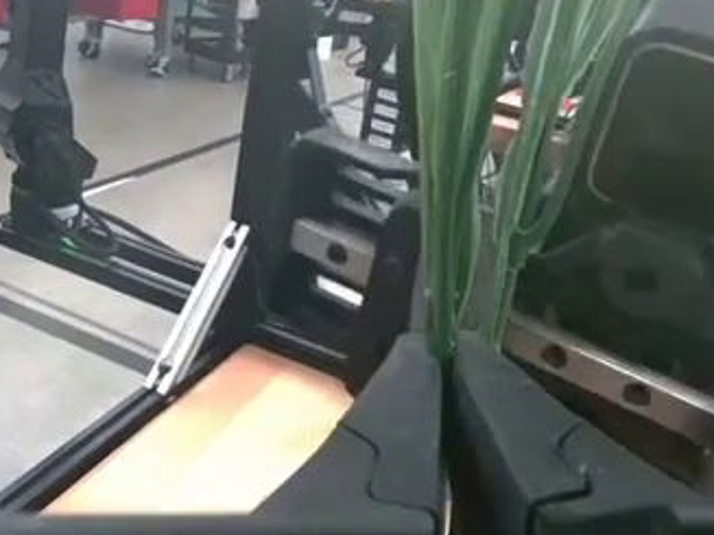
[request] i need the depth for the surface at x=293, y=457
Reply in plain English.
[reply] That's 20.0 inches.
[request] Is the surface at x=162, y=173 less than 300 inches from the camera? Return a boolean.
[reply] true
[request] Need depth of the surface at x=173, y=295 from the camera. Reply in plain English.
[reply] Roughly 25.3 inches from the viewpoint.
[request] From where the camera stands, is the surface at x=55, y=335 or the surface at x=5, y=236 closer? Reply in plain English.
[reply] That's the surface at x=5, y=236.
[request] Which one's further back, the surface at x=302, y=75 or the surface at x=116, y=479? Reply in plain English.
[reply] The farther one is the surface at x=302, y=75.
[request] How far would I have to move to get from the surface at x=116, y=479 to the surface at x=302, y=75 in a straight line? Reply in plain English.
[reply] About 12.3 inches, straight-line.
